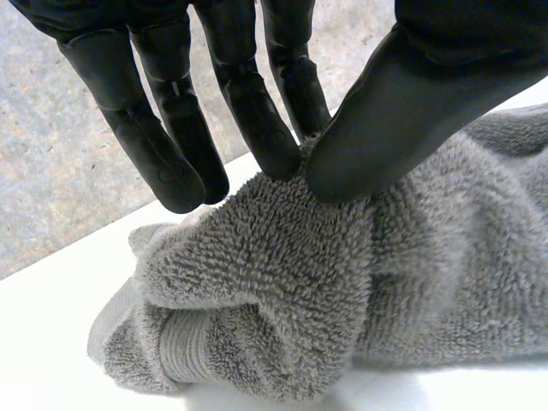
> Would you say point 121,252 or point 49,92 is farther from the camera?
point 49,92
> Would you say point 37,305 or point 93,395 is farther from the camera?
point 37,305
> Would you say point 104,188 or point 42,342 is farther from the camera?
point 104,188
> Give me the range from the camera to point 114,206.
0.590 m
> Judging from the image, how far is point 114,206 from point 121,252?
0.176 m
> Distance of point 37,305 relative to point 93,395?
0.225 m
